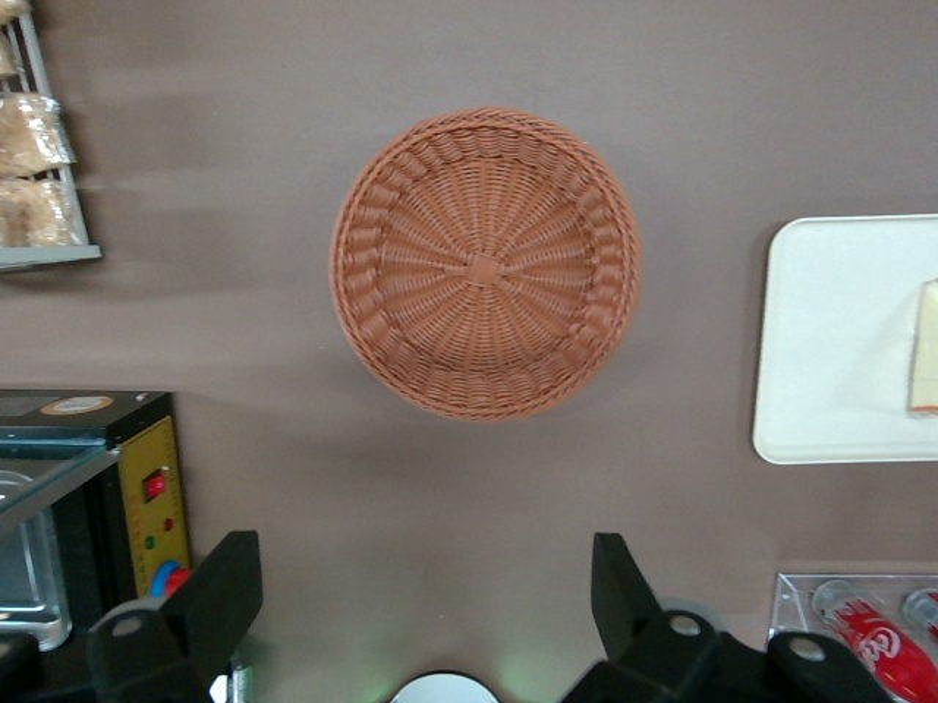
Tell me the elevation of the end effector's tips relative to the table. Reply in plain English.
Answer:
The tips are 17.7 inches up.
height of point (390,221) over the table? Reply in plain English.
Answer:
Its height is 0.7 inches.
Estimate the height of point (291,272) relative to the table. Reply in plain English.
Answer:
Its height is 0.0 inches.
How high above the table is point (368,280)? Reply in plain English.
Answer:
Its height is 1.0 inches.
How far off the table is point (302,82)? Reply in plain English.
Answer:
Its height is 0.0 inches.
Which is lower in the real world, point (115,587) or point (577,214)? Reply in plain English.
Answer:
It's point (577,214).
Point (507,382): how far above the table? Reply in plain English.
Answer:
It's 1.1 inches up.
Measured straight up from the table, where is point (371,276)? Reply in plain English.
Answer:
It's 0.8 inches up.
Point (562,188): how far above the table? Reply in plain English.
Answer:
It's 0.8 inches up.
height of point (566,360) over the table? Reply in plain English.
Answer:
It's 1.4 inches up.
